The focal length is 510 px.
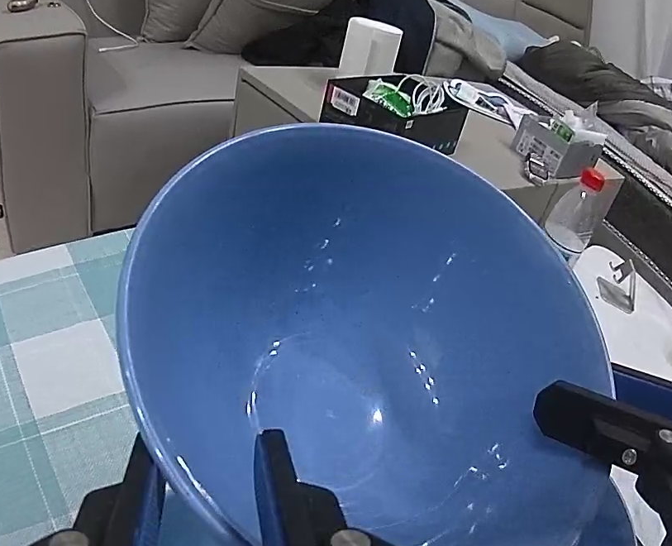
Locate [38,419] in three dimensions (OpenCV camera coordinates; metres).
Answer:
(-0.200, 0.100, 0.292)

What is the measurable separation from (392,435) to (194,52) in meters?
1.290

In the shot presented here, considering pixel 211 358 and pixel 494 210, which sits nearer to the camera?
pixel 211 358

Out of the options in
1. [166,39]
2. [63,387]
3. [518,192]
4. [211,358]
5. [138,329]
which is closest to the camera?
[138,329]

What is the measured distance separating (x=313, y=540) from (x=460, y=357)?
138 millimetres

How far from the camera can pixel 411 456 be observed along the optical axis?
0.620ft

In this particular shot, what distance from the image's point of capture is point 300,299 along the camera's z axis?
0.659 ft

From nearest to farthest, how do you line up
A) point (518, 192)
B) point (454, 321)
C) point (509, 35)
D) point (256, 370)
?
point (256, 370) < point (454, 321) < point (518, 192) < point (509, 35)

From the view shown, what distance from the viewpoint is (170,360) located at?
131mm

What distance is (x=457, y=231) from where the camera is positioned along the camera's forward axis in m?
0.206

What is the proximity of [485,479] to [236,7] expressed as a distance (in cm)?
126.9

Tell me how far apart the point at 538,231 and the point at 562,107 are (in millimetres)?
1530

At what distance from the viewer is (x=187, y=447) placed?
115mm

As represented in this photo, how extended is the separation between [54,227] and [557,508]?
1079mm

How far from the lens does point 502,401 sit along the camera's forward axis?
19.0 cm

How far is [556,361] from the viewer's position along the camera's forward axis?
18.3 centimetres

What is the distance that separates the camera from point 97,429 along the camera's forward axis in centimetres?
30.4

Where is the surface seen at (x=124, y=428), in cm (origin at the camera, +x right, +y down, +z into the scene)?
(-14.1, 10.6, 31.2)

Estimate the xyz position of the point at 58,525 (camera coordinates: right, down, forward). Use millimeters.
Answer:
(-160, 153, 243)

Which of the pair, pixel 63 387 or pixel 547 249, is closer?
pixel 547 249

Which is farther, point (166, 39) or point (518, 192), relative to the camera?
point (166, 39)

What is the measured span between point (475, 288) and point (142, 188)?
0.971 meters

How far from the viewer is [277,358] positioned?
191 mm
